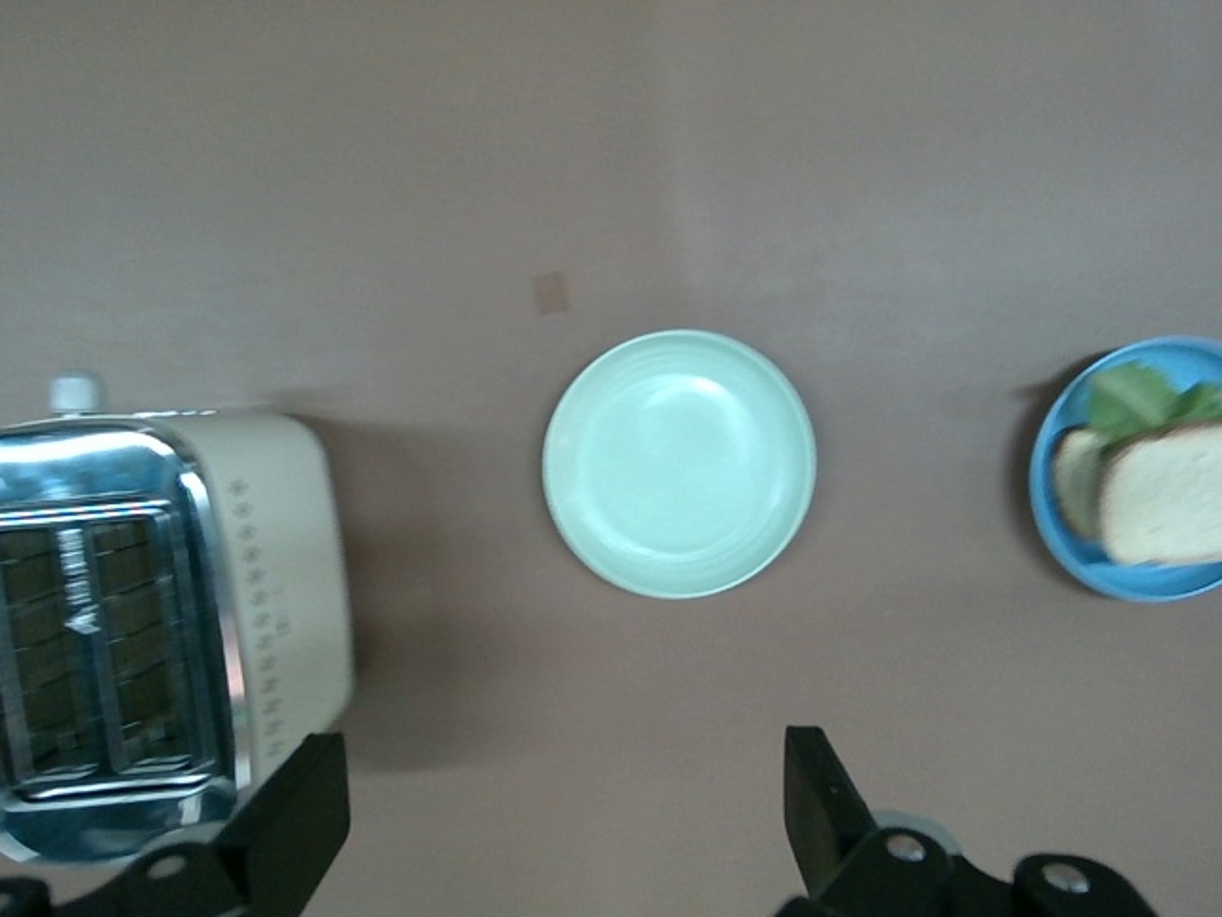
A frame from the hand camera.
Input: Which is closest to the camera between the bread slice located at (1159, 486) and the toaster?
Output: the toaster
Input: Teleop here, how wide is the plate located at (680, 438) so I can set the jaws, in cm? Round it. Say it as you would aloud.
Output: twenty centimetres
